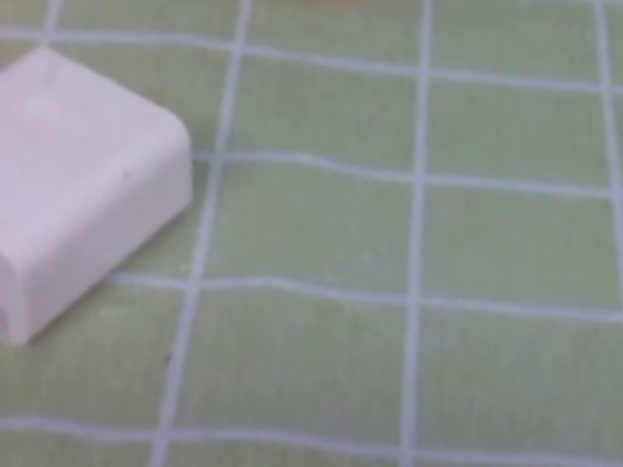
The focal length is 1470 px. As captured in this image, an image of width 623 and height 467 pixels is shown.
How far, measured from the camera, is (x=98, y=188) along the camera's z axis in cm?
31.5

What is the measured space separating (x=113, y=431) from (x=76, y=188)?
0.050 m

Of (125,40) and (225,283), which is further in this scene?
(125,40)

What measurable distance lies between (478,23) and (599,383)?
128mm

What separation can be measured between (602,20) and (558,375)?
0.133 meters

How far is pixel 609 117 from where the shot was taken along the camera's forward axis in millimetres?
383

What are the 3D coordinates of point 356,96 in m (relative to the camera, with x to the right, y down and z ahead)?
(0.012, -0.036, 0.384)

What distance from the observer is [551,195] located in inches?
14.22

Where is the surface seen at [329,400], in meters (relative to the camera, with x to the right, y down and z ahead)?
(0.004, 0.035, 0.315)

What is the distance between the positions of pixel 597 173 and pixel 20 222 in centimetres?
14.5

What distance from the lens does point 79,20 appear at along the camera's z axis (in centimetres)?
39.9

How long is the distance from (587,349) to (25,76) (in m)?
0.140

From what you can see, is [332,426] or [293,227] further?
[293,227]

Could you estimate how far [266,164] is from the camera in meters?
0.364

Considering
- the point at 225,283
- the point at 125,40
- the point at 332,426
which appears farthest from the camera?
the point at 125,40

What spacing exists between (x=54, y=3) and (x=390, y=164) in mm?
106

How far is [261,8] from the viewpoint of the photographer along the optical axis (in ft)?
1.335

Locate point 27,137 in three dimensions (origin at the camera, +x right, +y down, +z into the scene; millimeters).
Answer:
(-60, -21, 322)

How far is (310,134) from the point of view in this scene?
1.220 feet

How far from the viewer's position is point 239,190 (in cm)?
35.7

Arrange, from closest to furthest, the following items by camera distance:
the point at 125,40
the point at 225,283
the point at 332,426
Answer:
the point at 332,426 < the point at 225,283 < the point at 125,40

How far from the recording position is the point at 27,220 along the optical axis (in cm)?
30.5

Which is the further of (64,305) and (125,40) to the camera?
(125,40)
